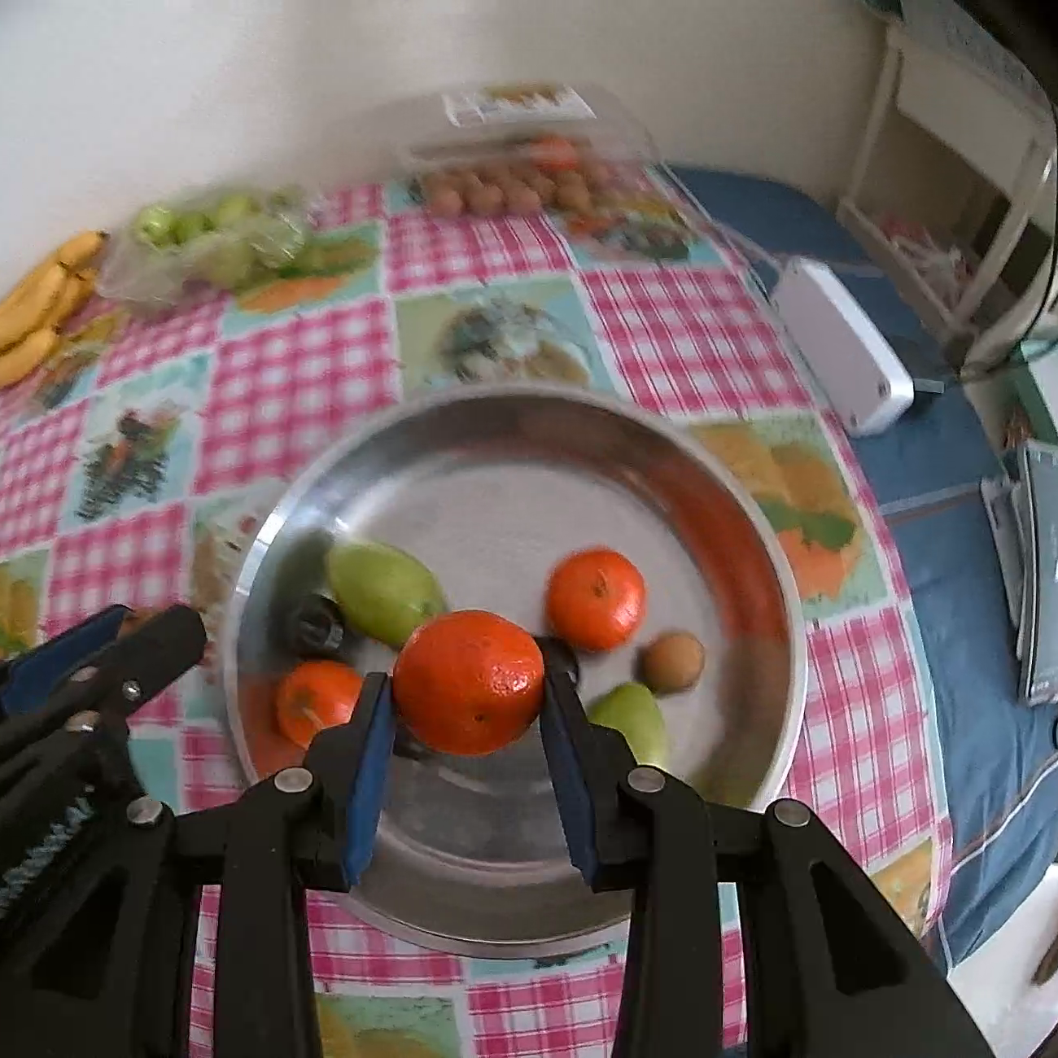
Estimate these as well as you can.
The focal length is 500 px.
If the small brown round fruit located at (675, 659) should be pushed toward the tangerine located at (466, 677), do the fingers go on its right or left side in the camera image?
Right.
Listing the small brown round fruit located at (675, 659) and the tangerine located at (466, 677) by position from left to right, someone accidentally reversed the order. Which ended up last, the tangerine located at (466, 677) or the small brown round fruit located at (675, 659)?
The tangerine.
